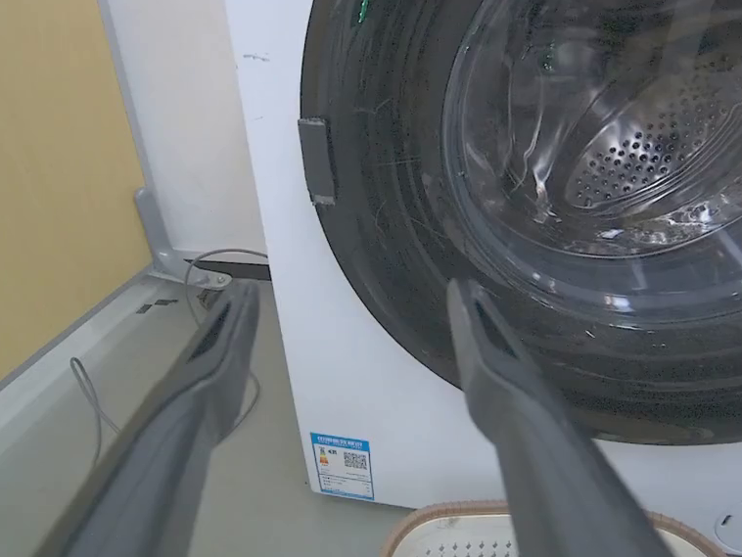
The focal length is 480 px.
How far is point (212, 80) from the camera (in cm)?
94.9
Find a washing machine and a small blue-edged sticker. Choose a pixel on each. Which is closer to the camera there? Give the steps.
Washing machine: pixel (638, 122), depth ≈ 35.4 cm
Small blue-edged sticker: pixel (343, 455), depth ≈ 55.1 cm
Comparison: 35.4 < 55.1
Answer: washing machine
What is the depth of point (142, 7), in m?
0.907
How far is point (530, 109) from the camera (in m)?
0.358
